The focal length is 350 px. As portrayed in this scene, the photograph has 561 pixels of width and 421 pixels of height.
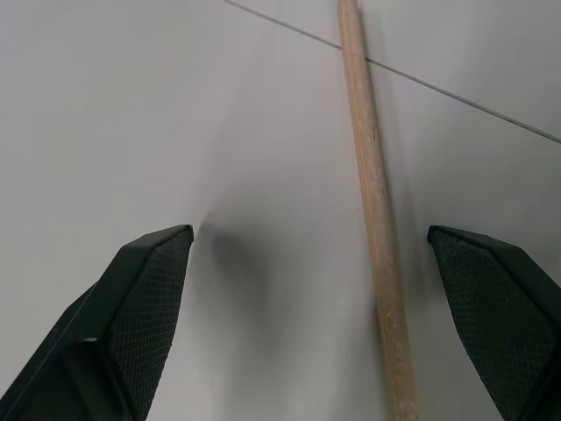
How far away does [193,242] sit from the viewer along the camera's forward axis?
10.8cm

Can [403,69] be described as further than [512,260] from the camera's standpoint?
Yes

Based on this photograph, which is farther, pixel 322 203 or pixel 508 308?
pixel 322 203

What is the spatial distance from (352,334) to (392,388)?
1.6cm

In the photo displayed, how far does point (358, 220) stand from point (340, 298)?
24 millimetres

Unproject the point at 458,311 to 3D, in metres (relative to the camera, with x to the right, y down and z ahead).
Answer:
(0.043, 0.024, 0.083)

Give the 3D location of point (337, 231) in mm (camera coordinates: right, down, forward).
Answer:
(17, 6, 103)

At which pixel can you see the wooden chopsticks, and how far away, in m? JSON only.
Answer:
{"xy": [376, 220], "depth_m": 0.101}

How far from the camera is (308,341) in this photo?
0.098 m

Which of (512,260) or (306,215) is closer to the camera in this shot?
(512,260)

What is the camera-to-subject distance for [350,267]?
0.330 feet

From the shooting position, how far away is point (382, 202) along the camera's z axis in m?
0.102

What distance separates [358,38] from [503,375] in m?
0.105

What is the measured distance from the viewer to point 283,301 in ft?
0.329

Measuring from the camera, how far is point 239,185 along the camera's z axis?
0.361ft

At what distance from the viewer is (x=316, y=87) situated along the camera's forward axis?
4.59 inches

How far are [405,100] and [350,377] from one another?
0.283 ft

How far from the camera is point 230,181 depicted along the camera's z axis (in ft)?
0.364
